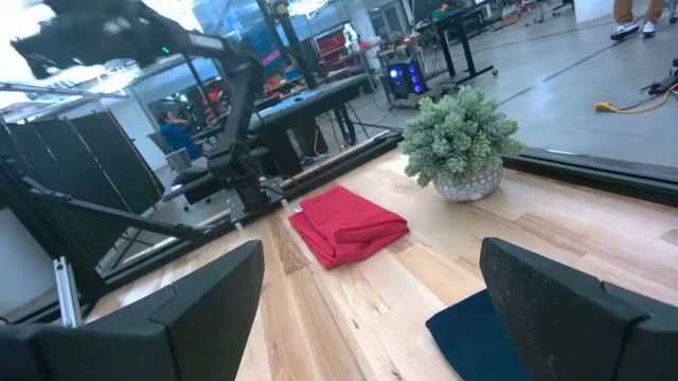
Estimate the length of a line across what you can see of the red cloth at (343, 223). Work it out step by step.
Actual span ~ 12.5 cm
Endpoints: (307, 245), (375, 205)
Span in the image = sqrt((375 - 307)**2 + (245 - 205)**2) = 79 px
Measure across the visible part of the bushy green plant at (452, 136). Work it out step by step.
Actual span ~ 13.2 cm
Endpoints: (403, 152), (510, 119)
Span in the image = sqrt((510 - 403)**2 + (152 - 119)**2) = 112 px
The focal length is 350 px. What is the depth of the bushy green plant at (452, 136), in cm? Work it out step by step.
Distance = focal length * actual span / span in the image = 350 * 13.2 / 112 = 41.2 cm
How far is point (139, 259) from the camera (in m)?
0.747
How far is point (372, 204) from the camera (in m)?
0.555
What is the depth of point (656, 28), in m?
3.638
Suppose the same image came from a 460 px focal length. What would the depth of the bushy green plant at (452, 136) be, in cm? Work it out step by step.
Distance = focal length * actual span / span in the image = 460 * 13.2 / 112 = 54.2 cm
